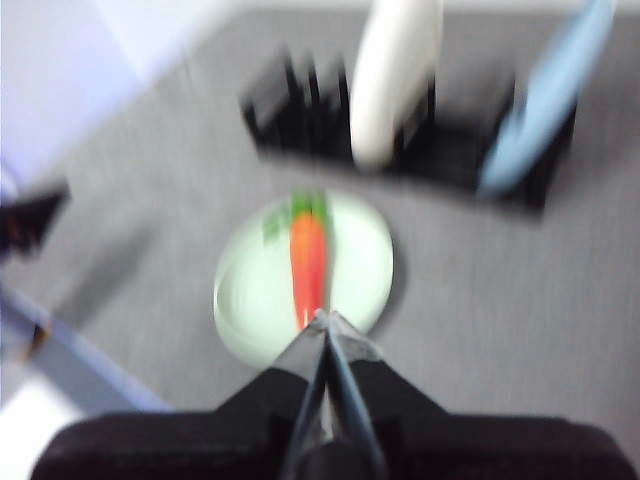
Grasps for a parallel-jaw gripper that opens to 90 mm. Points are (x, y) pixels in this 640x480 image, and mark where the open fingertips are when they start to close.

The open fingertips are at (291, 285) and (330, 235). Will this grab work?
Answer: No

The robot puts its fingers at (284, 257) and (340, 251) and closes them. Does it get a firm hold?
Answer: Yes

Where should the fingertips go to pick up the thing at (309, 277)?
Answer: [[287, 263], [336, 253]]

